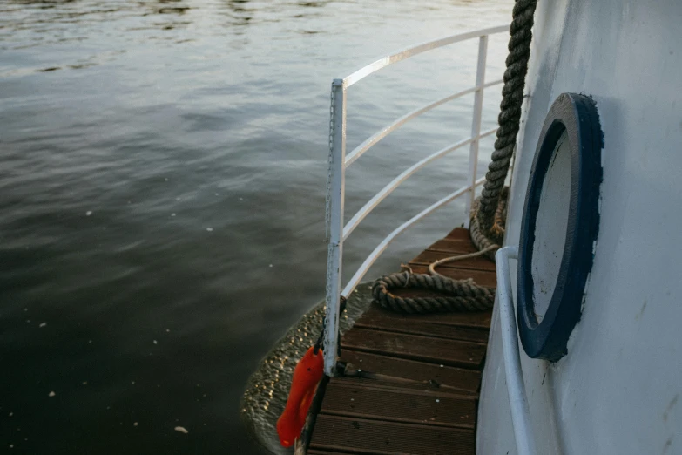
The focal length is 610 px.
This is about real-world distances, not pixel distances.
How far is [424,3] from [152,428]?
19.3 m

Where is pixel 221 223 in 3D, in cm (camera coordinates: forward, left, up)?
(583, 114, 4)

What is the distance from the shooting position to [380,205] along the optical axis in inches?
264

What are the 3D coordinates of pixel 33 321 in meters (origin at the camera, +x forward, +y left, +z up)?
(4.22, 2.12, -0.64)

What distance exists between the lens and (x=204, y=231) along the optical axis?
568 cm

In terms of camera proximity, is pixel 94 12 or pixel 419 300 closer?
pixel 419 300

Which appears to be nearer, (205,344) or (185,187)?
(205,344)

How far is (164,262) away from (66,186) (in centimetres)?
216

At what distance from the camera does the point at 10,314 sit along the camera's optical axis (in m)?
4.27

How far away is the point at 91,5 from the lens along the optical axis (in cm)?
1738

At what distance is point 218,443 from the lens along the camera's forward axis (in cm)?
333

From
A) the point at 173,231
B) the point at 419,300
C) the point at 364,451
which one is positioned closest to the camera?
the point at 364,451

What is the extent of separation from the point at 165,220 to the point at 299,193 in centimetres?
146

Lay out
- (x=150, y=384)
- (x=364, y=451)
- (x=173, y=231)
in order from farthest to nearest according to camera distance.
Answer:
(x=173, y=231), (x=150, y=384), (x=364, y=451)

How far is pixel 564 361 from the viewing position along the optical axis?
2.88ft

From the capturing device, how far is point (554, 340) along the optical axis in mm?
838

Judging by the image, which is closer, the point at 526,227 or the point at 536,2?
the point at 526,227

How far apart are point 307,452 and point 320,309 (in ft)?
7.76

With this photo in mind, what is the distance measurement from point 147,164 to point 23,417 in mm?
4154

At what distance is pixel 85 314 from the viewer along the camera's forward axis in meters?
4.32

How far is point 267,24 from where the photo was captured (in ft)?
52.5

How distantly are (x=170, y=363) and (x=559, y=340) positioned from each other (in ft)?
11.2

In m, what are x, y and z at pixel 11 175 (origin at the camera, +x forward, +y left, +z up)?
(6.66, 3.58, 0.56)
